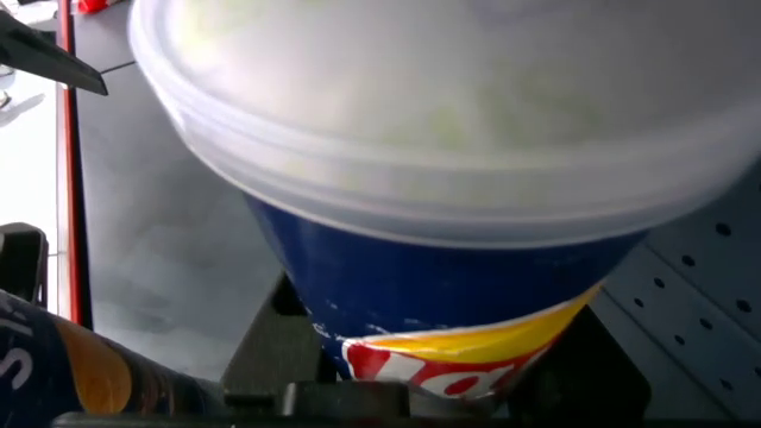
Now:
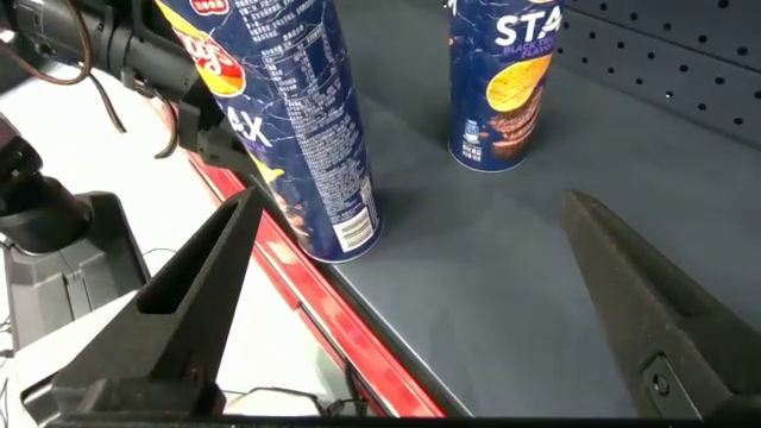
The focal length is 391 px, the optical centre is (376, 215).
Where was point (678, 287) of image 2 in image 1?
on the gripper
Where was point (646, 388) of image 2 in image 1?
on the gripper
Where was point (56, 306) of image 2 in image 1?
out of view
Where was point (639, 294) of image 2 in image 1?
on the gripper
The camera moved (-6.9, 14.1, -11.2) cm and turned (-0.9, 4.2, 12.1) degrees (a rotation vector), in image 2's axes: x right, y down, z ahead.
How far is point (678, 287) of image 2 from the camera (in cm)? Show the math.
In image 1: it moves with the camera, so can't triangulate
Depth by eye ≈ 8.2 cm
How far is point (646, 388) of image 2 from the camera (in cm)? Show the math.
In image 1: it moves with the camera, so can't triangulate
Depth by eye ≈ 8.1 cm
